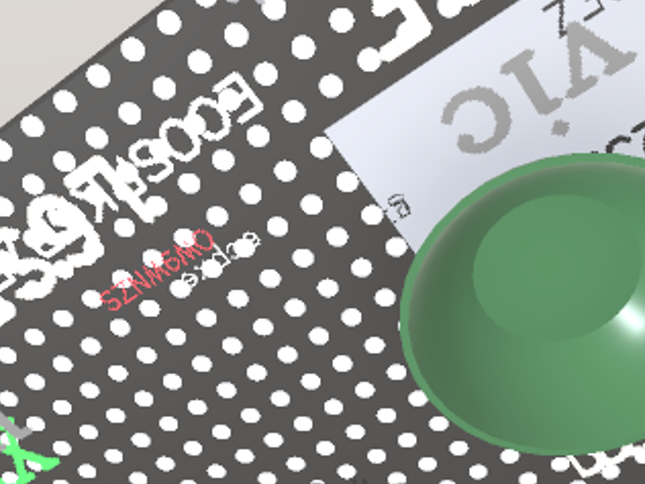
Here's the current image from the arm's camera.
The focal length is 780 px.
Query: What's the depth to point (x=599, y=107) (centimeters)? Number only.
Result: 25
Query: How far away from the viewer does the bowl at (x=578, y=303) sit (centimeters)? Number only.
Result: 28
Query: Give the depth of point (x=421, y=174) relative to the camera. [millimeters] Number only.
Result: 271
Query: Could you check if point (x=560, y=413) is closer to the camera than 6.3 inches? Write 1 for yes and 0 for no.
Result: 0
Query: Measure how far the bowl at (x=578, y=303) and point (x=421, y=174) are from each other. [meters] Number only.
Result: 0.08
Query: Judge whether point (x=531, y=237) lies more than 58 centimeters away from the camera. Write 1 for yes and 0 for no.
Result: 0
